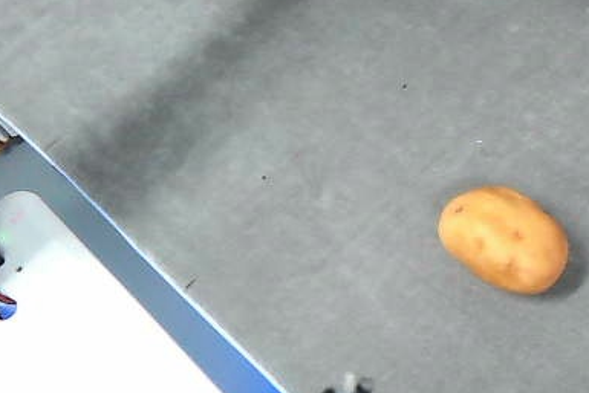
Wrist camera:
Which way should the potato slide to get farther from the centre of the photo, left or right?
A: left B: right
Answer: B
Which way must the camera pan, right or left, for the potato to arrive at the middle of the frame?
A: right B: left
Answer: A
